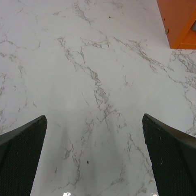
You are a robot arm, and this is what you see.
- Which is nearer in depth, the point at <183, 47> or the point at <25, 153>? Format: JSON
- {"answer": "point at <25, 153>"}
- Tell me the distance from the camera to the point at <61, 169>. In centimetres, please. Format: JSON
- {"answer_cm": 18.5}
- Is the shelf at <179, 20> less than 40 cm from the camera? Format: JSON
- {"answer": true}
- From where this photo was taken, how far away is the point at <190, 122> (centimetres)? Format: JSON
- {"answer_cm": 21.8}
- Looking at this photo, is the point at <13, 144> farther from the camera than the point at <124, 82>? Format: JSON
- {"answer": false}
- Measure the straight-line distance from the shelf at <179, 20> to the point at <124, 82>. In centimetres, please. Format: JSON
- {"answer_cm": 13.4}
